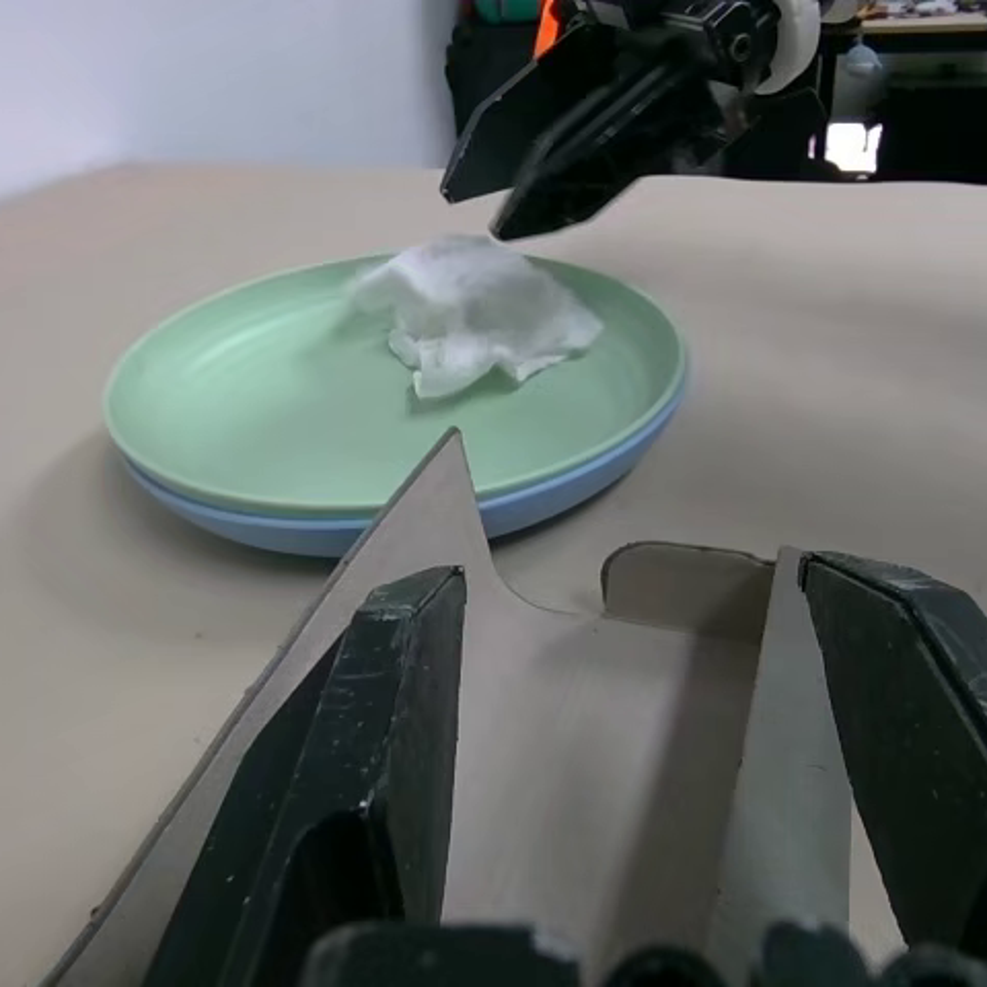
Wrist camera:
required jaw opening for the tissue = 67 mm
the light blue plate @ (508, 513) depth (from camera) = 219 mm
